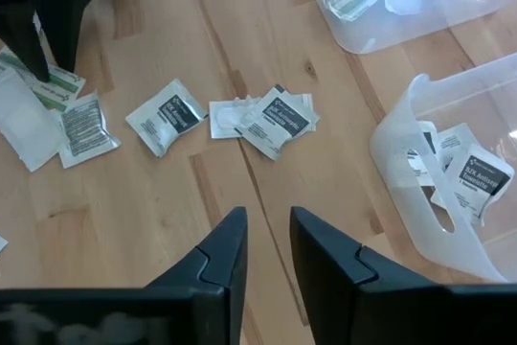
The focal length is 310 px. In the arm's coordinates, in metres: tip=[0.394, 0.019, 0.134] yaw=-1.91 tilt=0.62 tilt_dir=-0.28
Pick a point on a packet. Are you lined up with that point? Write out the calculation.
Packet: pixel (168, 115)
Spot straight below the gripper: (265, 239)
Gap right in the picture ~ -0.082 m
Gap up in the picture ~ 0.103 m
Picture right, in the arm's axes = (cos(yaw), sin(yaw)) = (cos(-1.91), sin(-1.91)) = (-0.333, -0.943)
Picture up, in the arm's axes = (-sin(yaw), cos(yaw)) = (0.943, -0.333)
Move = gap right * picture right + gap up * picture up = -0.082 * (-0.333, -0.943) + 0.103 * (0.943, -0.333) = (0.124, 0.043) m
New position = tip + move = (0.394, 0.019) + (0.124, 0.043) = (0.518, 0.062) m
Length of the move = sqrt(0.124**2 + 0.043**2) = 0.131 m
Lined up (within 0.02 m)? 0.131 >= 0.02, so no
